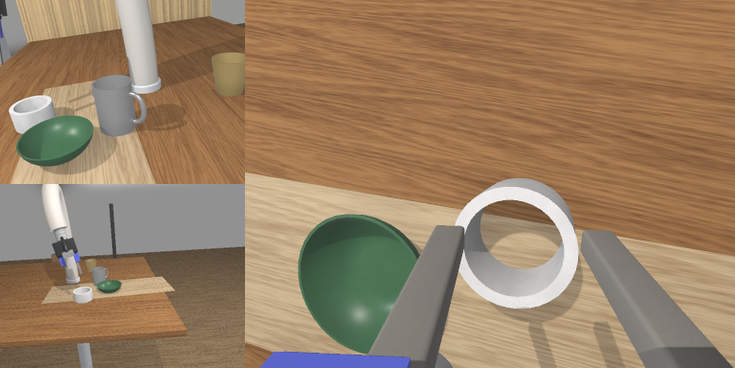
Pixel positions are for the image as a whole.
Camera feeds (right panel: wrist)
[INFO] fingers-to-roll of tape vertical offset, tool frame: 97 millimetres down
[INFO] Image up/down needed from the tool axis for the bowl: down
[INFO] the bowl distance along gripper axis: 164 millimetres
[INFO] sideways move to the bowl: 164 millimetres to the left
